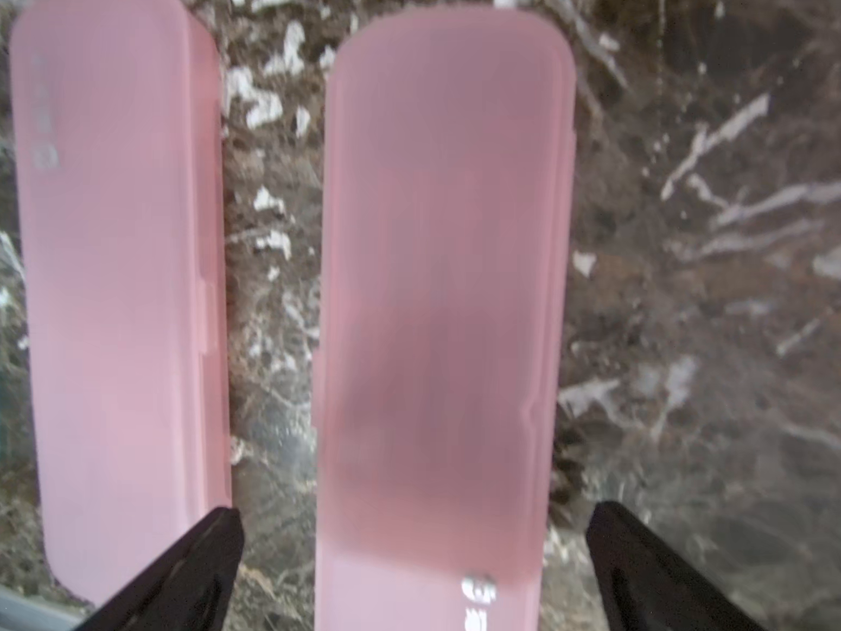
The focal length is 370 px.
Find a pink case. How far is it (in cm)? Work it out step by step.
Location: (451, 99)
Opposite edges: (321, 322), (560, 333)
Span in pixels = √((560 - 321)² + (333 - 322)²) = 239 px
Actual span ≈ 7.5 cm
Depth = focal length · actual span / span in pixels = 370 · 7.5 / 239 = 11.6 cm
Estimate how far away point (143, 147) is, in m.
0.12
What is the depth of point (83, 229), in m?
0.13
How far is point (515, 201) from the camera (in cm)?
10.7
